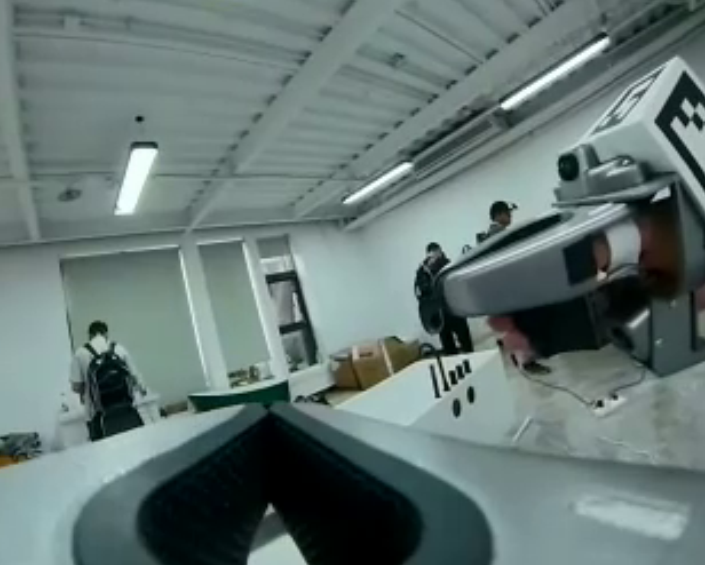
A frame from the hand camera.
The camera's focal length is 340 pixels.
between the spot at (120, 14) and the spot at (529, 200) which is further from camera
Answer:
The spot at (529, 200) is the farther one.
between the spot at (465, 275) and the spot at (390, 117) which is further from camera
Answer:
The spot at (390, 117) is the farther one.
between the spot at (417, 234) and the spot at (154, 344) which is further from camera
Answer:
The spot at (417, 234) is the farther one.
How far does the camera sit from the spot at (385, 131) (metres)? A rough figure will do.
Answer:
I'd say 3.8 meters.
